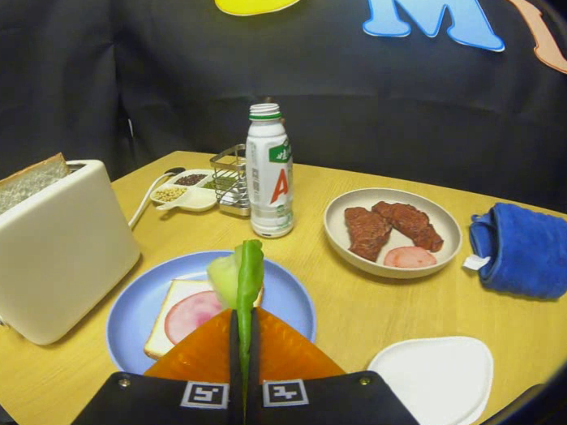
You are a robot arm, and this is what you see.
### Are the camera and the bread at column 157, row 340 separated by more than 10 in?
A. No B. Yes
A

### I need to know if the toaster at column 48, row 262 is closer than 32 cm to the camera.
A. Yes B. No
A

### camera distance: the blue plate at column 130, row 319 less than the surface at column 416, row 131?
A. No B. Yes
B

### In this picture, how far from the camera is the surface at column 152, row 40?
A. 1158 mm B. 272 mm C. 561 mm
C

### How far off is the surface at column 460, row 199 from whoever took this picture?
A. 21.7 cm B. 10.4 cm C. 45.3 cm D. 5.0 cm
C

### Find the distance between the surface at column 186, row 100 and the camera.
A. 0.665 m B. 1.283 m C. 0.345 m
A

